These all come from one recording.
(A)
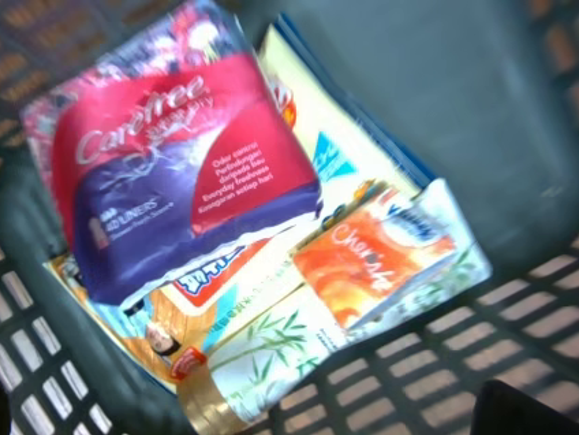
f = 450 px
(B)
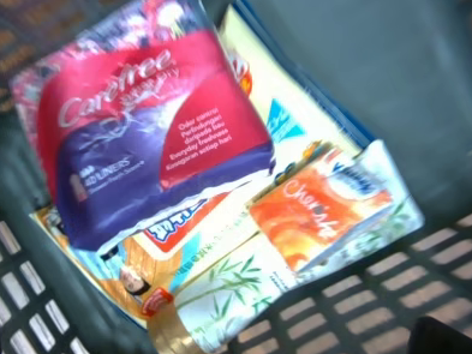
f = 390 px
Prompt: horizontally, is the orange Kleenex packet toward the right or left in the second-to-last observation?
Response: right

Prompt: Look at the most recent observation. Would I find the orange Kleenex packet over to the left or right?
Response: right

